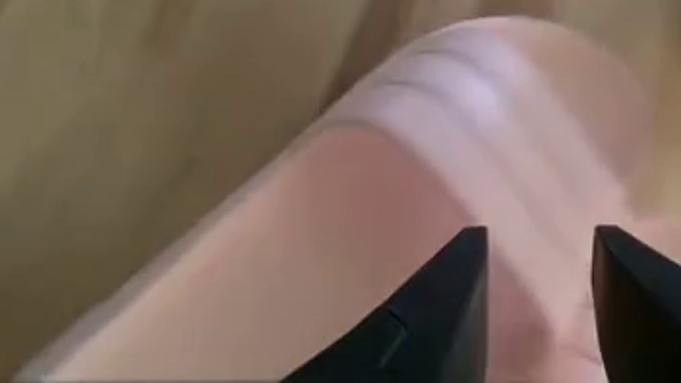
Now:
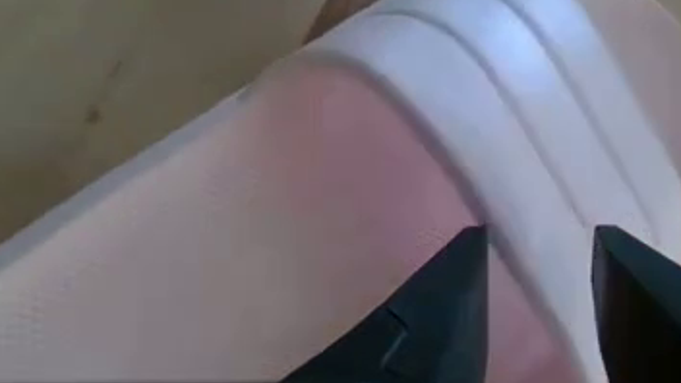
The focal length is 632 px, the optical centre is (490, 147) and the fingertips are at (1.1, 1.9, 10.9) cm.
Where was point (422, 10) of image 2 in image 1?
[412, 79]
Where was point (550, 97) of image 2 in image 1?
[512, 132]
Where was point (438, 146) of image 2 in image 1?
[433, 176]
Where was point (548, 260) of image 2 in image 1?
[527, 260]
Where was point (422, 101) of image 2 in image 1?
[419, 146]
